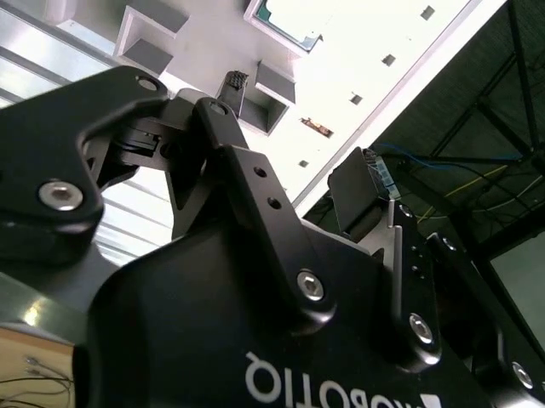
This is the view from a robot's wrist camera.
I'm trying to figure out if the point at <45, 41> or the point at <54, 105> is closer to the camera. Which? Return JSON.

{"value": "point at <54, 105>"}

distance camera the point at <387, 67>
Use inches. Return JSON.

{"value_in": 10.7}

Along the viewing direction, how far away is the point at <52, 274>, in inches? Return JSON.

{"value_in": 2.4}

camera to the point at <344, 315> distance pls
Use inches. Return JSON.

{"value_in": 3.1}

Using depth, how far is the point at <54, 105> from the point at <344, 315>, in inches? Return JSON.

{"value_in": 3.3}

